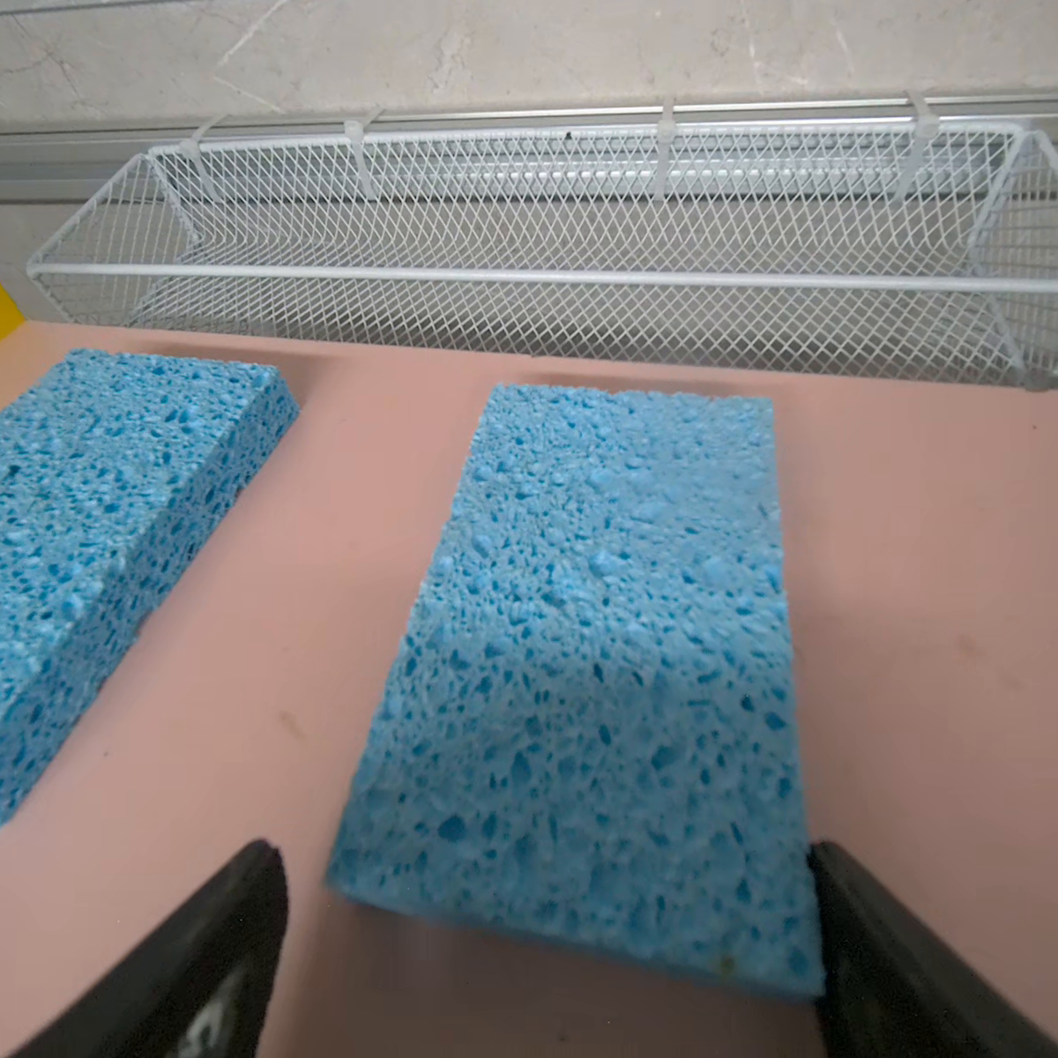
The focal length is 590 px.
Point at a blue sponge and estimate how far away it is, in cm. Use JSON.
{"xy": [577, 802], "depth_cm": 9.4}
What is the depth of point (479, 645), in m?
0.112
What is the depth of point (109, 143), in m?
0.336
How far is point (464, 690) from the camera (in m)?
0.107
